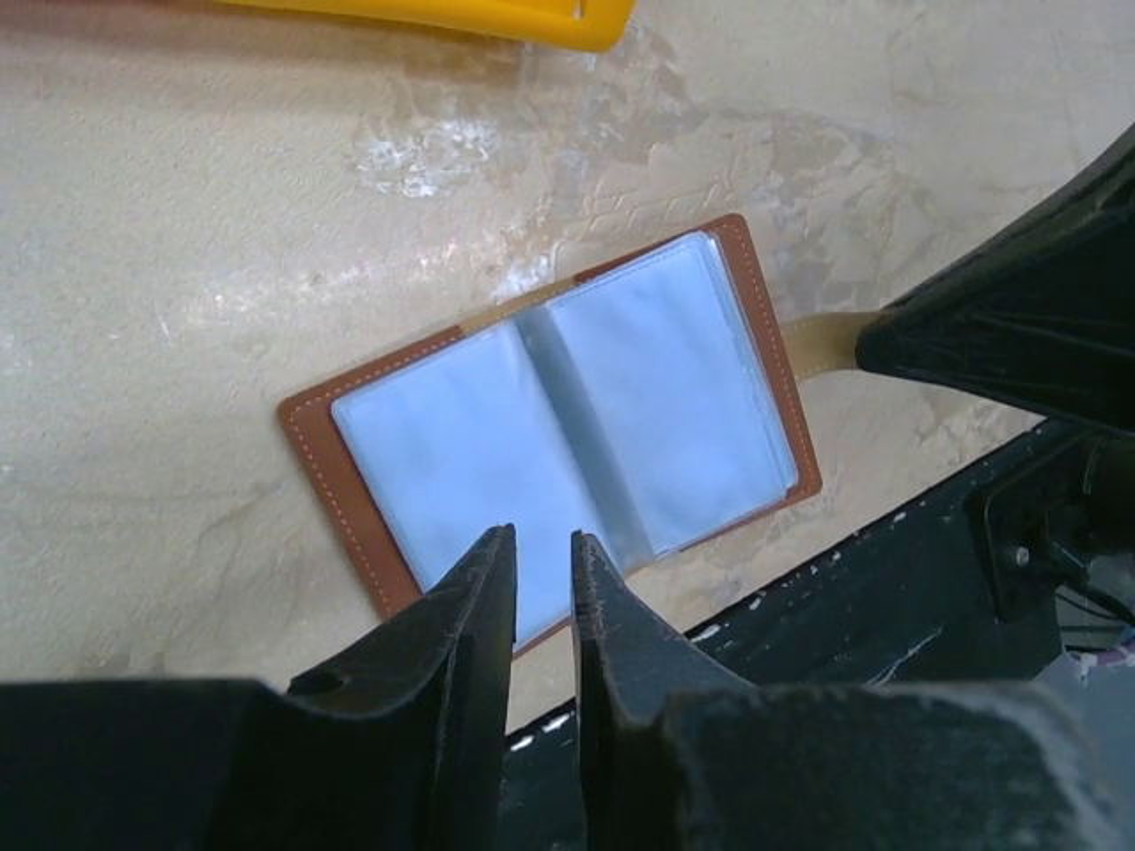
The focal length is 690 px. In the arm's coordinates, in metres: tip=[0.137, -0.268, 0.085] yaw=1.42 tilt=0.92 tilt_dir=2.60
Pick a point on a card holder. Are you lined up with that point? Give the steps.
Card holder: at (554, 385)
Going straight down, the gripper lands at: (447, 508)
Gap right in the picture ~ 0.035 m
Gap up in the picture ~ 0.038 m
Picture right, in the arm's axes = (cos(yaw), sin(yaw)) = (cos(1.42), sin(1.42)) = (0.150, 0.989)
Picture up, in the arm's axes = (-sin(yaw), cos(yaw)) = (-0.989, 0.150)
Move = gap right * picture right + gap up * picture up = 0.035 * (0.150, 0.989) + 0.038 * (-0.989, 0.150) = (-0.032, 0.040) m
New position = tip + move = (0.137, -0.268) + (-0.032, 0.040) = (0.105, -0.228) m
Length of the move = sqrt((-0.032)**2 + 0.040**2) = 0.051 m
Lined up (within 0.02 m)? 0.051 >= 0.02, so no
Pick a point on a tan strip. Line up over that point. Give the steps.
Tan strip: at (818, 341)
Going straight down, the gripper lands at: (447, 508)
Gap right in the picture ~ 0.158 m
Gap up in the picture ~ 0.060 m
Picture right, in the arm's axes = (cos(yaw), sin(yaw)) = (cos(1.42), sin(1.42)) = (0.150, 0.989)
Picture up, in the arm's axes = (-sin(yaw), cos(yaw)) = (-0.989, 0.150)
Move = gap right * picture right + gap up * picture up = 0.158 * (0.150, 0.989) + 0.060 * (-0.989, 0.150) = (-0.036, 0.165) m
New position = tip + move = (0.137, -0.268) + (-0.036, 0.165) = (0.101, -0.103) m
Length of the move = sqrt((-0.036)**2 + 0.165**2) = 0.169 m
Lined up before the move (within 0.02 m)? 0.169 >= 0.02, so no
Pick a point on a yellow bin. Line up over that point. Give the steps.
Yellow bin: at (577, 27)
Going straight down, the gripper lands at: (447, 508)
Gap right in the picture ~ 0.027 m
Gap up in the picture ~ 0.136 m
Picture right, in the arm's axes = (cos(yaw), sin(yaw)) = (cos(1.42), sin(1.42)) = (0.150, 0.989)
Picture up, in the arm's axes = (-sin(yaw), cos(yaw)) = (-0.989, 0.150)
Move = gap right * picture right + gap up * picture up = 0.027 * (0.150, 0.989) + 0.136 * (-0.989, 0.150) = (-0.130, 0.047) m
New position = tip + move = (0.137, -0.268) + (-0.130, 0.047) = (0.007, -0.221) m
Length of the move = sqrt((-0.130)**2 + 0.047**2) = 0.138 m
Lined up before the move (within 0.02 m)? 0.138 >= 0.02, so no
